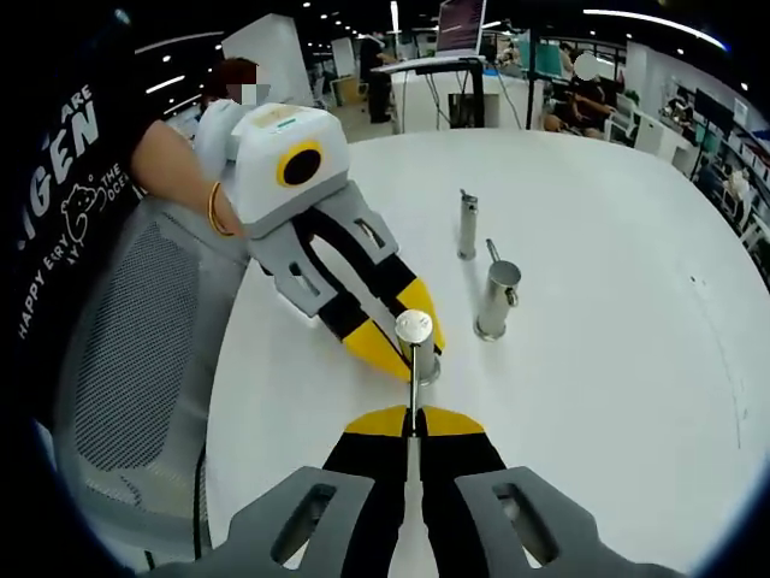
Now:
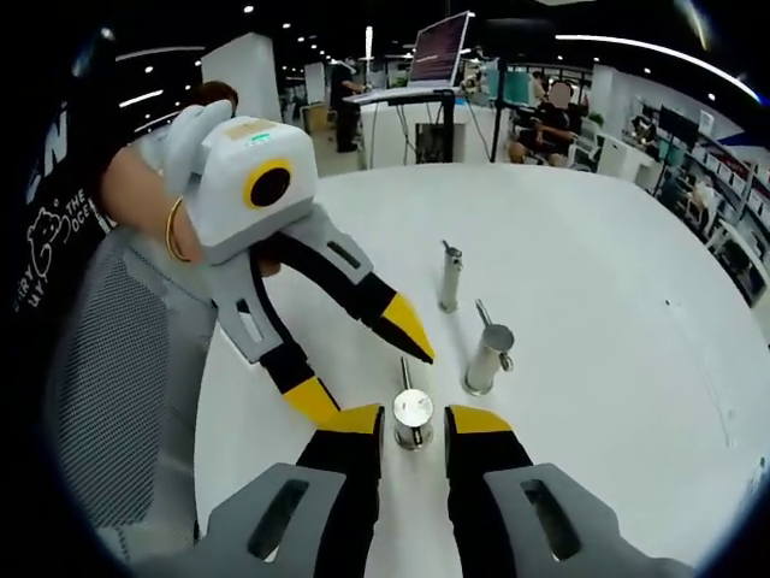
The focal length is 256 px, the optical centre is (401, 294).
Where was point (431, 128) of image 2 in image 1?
[462, 98]
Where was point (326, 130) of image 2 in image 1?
[358, 102]
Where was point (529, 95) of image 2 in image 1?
[561, 67]
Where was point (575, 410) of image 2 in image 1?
[588, 367]
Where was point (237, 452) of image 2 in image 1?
[256, 388]
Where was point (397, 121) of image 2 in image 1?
[428, 90]
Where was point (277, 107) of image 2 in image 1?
[306, 82]
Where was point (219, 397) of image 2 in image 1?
[245, 340]
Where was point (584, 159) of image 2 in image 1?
[620, 136]
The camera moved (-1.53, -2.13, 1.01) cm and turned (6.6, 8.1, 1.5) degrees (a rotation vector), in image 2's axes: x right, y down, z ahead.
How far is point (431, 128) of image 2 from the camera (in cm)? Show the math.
In image 1: (462, 98)
Lens distortion: too large to triangulate
Depth ≈ 181.0 cm
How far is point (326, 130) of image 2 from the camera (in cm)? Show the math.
In image 1: (358, 102)
Lens distortion: too large to triangulate
Depth ≈ 389.1 cm
